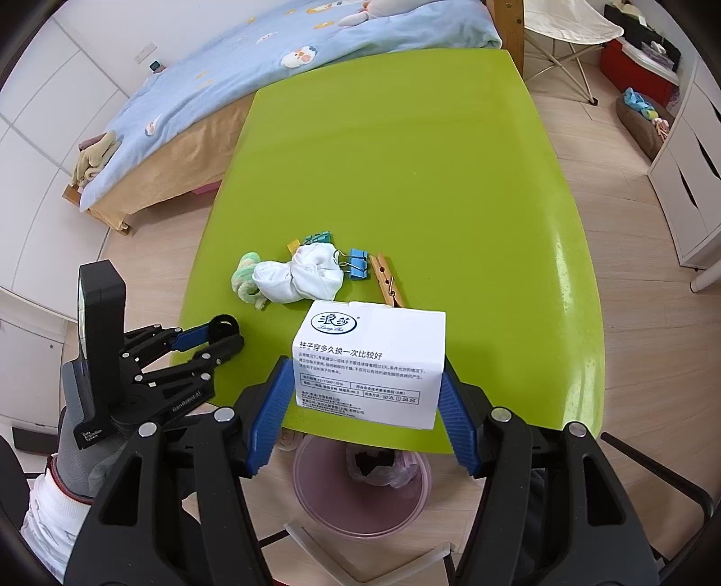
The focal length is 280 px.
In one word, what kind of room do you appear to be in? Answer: Bedroom
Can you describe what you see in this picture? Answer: My gripper is holding a white printed box above a green table with socks and clips on it, with a bed and a bin nearby.
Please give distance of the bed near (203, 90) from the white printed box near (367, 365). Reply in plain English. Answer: approx 79.5 cm
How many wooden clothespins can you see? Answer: Just one
